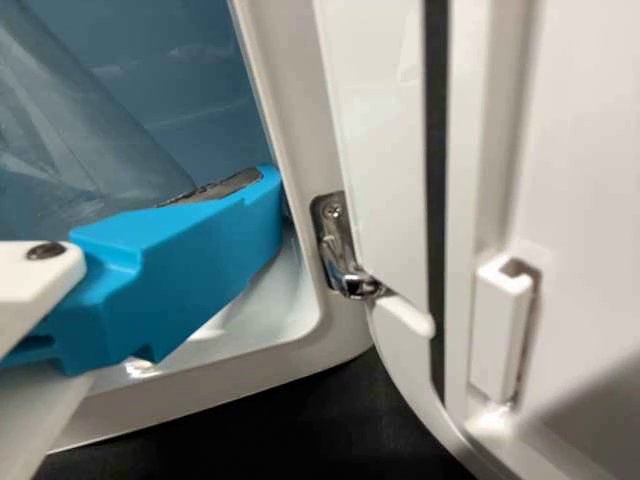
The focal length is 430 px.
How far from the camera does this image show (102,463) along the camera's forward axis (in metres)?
0.13

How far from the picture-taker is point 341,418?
13.3 cm

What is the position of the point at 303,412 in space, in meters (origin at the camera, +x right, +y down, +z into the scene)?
(-0.005, 0.054, 0.137)

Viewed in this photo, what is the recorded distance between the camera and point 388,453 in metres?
0.12

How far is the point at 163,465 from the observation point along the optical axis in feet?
0.43

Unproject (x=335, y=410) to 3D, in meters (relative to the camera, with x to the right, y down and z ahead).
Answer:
(0.005, 0.053, 0.135)

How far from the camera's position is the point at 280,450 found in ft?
0.43

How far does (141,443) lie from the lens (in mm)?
131

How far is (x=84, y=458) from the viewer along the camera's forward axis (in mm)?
130

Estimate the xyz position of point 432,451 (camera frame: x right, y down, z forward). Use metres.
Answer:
(0.031, 0.059, 0.123)

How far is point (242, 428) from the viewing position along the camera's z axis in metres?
0.14

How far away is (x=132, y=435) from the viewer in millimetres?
132
